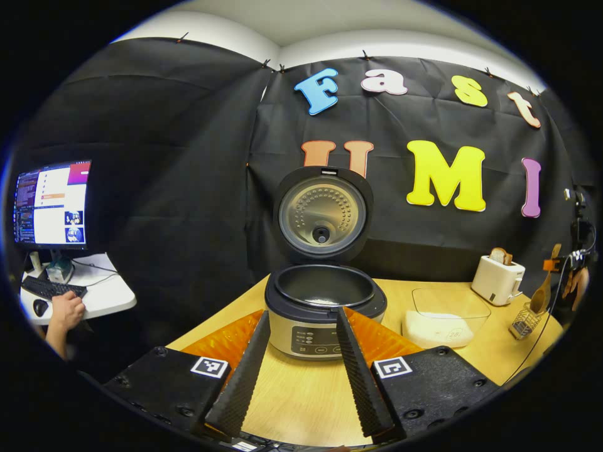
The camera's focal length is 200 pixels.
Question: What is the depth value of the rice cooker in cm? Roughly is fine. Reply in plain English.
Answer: In this image, the depth of the rice cooker is roughly 27 cm.

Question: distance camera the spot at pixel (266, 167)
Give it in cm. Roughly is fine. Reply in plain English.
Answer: The spot at pixel (266, 167) lies at roughly 89 cm from the camera.

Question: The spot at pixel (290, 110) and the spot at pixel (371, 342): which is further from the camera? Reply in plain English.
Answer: Ranking the spot at pixel (290, 110) and the spot at pixel (371, 342) by depth, the farther comes out as the spot at pixel (290, 110).

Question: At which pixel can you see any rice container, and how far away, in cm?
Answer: (448, 317), 36 cm

